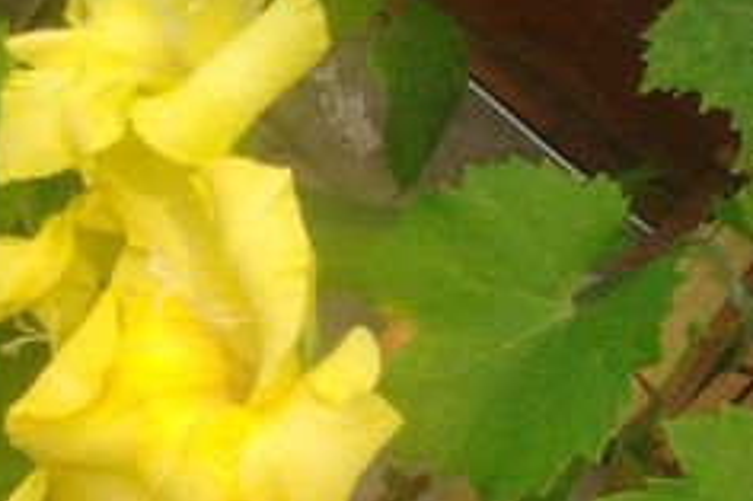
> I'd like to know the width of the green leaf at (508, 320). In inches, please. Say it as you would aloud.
four inches
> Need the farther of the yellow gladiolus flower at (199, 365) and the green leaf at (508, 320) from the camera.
the green leaf
